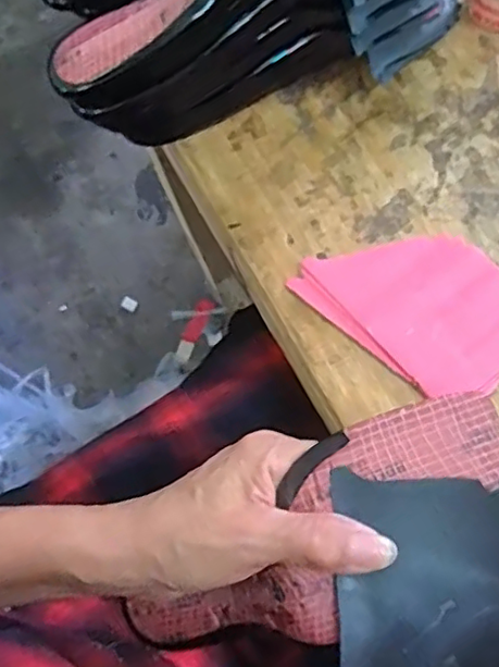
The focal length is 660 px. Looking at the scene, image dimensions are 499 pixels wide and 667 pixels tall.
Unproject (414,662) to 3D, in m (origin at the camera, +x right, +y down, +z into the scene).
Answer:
(0.072, 0.144, 0.272)

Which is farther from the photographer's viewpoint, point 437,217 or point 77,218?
point 77,218

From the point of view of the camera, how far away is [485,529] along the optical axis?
26.6 centimetres

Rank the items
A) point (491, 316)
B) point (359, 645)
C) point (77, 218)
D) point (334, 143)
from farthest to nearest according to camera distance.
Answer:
point (77, 218) → point (334, 143) → point (491, 316) → point (359, 645)

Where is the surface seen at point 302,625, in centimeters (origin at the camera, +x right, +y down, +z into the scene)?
(2.3, 12.9, 28.1)

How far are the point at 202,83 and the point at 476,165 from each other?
18.6 cm

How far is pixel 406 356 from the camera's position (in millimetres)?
392

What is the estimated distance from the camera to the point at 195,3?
1.263 ft

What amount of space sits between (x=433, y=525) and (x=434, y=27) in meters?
0.353

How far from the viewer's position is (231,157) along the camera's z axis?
1.495ft

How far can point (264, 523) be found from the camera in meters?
0.273

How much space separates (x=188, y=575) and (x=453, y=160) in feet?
1.039

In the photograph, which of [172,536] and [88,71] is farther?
[88,71]

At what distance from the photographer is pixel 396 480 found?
0.279m

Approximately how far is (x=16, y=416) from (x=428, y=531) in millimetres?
959

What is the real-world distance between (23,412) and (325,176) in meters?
0.831

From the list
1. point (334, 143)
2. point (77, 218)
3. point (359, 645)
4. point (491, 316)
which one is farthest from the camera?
point (77, 218)

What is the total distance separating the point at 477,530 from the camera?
26.7cm

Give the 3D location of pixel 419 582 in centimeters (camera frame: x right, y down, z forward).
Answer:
(7.3, 10.8, 27.2)

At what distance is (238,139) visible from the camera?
0.460 meters

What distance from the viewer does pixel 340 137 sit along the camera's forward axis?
0.453m

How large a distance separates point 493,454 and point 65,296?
101.9 cm
